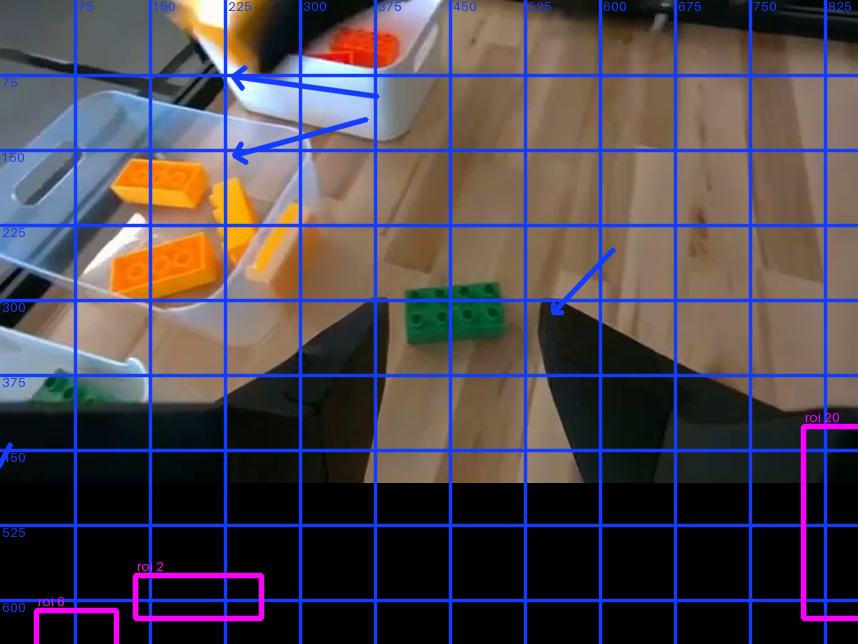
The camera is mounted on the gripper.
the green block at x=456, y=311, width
3.6 centimetres

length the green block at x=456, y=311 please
6.3 centimetres

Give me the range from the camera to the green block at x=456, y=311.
28.2 centimetres

